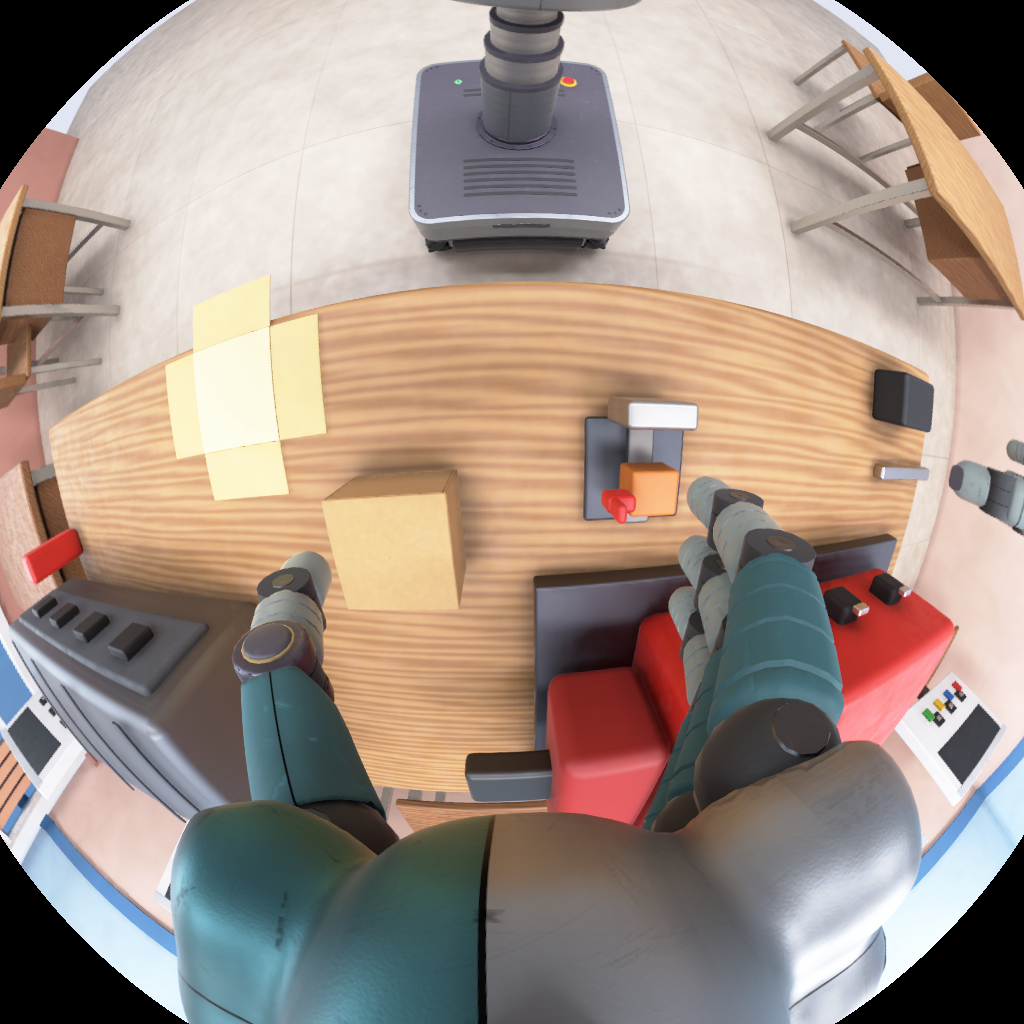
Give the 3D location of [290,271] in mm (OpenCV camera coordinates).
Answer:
(-741, -804, 875)

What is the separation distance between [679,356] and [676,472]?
131mm

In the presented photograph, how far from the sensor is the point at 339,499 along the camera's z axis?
0.937ft

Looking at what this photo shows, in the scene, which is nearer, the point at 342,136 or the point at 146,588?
the point at 146,588

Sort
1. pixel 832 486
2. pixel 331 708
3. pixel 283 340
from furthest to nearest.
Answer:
pixel 832 486 > pixel 283 340 > pixel 331 708

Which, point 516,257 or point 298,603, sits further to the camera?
point 516,257

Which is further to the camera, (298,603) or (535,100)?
(535,100)

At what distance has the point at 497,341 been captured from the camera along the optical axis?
32.4 cm

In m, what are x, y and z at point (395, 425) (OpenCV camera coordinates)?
(-0.117, -0.087, 0.348)

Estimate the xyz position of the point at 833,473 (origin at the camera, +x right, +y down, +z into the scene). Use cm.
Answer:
(46.3, -5.5, 38.0)

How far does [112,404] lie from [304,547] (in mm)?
437

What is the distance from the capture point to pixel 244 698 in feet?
0.29

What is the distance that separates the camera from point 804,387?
0.34 m

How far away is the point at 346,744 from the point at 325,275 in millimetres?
1285

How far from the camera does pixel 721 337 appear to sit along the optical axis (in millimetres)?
322

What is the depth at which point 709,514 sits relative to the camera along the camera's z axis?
163mm

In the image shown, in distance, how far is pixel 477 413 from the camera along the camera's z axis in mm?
348

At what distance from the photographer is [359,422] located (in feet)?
1.13

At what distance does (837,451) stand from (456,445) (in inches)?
20.45

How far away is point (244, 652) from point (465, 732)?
0.51 meters

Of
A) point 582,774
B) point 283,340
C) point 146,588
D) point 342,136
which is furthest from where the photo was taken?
point 342,136

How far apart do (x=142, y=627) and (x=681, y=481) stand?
2.263ft

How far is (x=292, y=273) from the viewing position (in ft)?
2.88
